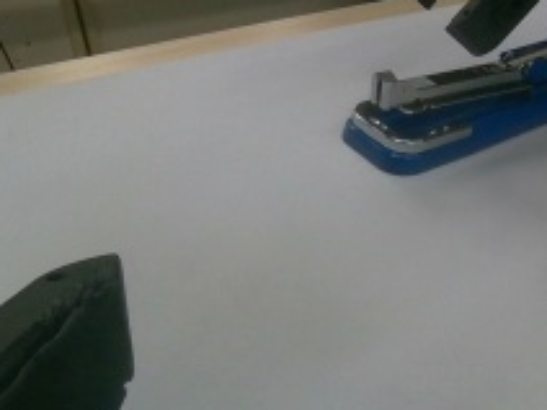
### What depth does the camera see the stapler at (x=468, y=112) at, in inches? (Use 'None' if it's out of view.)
About 11.6 in.

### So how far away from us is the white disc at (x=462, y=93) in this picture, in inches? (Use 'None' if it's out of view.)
None

